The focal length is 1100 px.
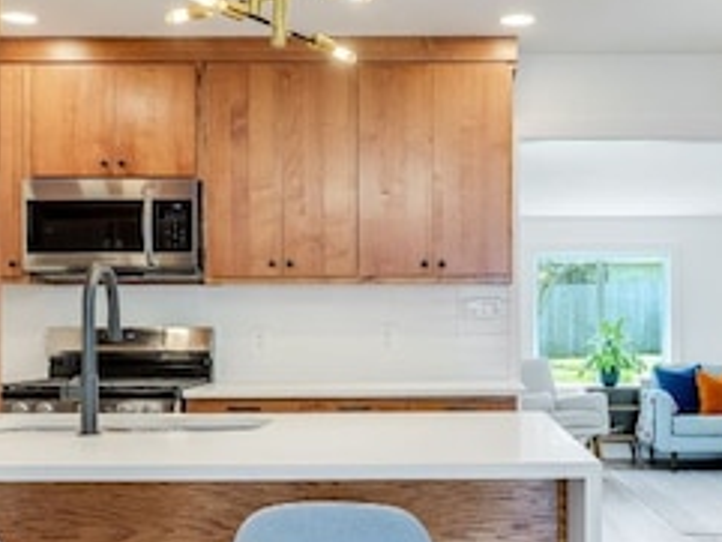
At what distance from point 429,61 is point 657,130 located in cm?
114

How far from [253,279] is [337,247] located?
409 millimetres

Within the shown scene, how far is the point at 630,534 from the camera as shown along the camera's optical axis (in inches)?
236

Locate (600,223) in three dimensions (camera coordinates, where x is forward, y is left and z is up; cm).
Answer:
(1069, -236, 47)

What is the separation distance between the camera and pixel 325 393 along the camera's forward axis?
472 cm

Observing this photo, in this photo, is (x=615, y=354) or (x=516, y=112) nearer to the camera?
(x=516, y=112)

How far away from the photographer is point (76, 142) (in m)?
5.26

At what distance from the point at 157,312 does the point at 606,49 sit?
2.48 metres

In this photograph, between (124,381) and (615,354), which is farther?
(615,354)

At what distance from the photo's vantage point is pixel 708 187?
8962 mm

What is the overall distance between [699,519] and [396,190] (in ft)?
9.78

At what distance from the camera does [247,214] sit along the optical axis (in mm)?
5144

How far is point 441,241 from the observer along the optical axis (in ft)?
16.5

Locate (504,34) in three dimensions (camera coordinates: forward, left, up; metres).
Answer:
(5.00, -0.65, 1.05)

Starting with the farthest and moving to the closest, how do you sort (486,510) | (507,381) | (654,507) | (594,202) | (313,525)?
(594,202) → (654,507) → (507,381) → (486,510) → (313,525)

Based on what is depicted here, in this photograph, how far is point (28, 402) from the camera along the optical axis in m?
5.04

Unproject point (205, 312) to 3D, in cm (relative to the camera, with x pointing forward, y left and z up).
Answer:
(547, 73, -21)

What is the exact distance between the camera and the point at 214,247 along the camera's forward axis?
16.9 ft

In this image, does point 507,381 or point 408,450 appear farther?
point 507,381

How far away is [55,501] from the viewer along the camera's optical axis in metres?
2.48

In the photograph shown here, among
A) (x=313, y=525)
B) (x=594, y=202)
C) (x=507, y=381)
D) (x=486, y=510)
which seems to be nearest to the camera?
(x=313, y=525)

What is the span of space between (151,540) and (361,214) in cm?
282

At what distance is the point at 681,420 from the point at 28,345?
5245 millimetres
